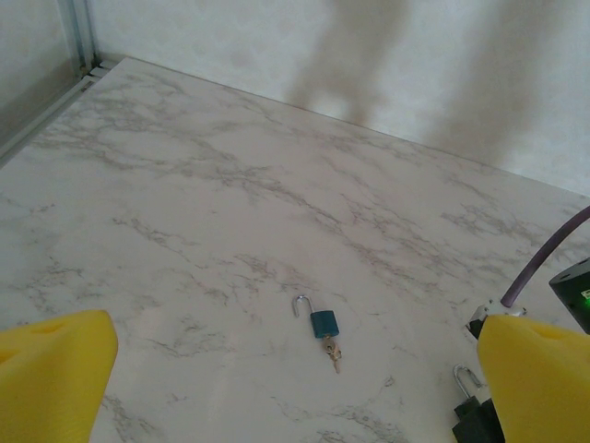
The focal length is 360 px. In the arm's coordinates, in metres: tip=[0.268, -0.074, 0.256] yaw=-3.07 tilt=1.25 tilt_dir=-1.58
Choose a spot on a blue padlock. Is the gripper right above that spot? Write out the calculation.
Blue padlock: at (323, 323)
Spot straight below the gripper: below the picture
Error right in the picture ≈ 0.087 m
Error up in the picture ≈ 0.123 m
Picture right, in the arm's axes = (cos(yaw), sin(yaw)) = (cos(-3.07), sin(-3.07)) = (-0.997, -0.072)
Picture up, in the arm's axes = (-sin(yaw), cos(yaw)) = (0.072, -0.997)
Move = error right × picture right + error up × picture up = 0.087 × (-0.997, -0.072) + 0.123 × (0.072, -0.997) = (-0.078, -0.129) m
Target = tip + move = (0.268, -0.074) + (-0.078, -0.129) = (0.190, -0.203) m
Length of the move = √((-0.078)² + (-0.129)²) = 0.151 m
Lined up (within 0.02 m)? 0.151 ≥ 0.02, so no
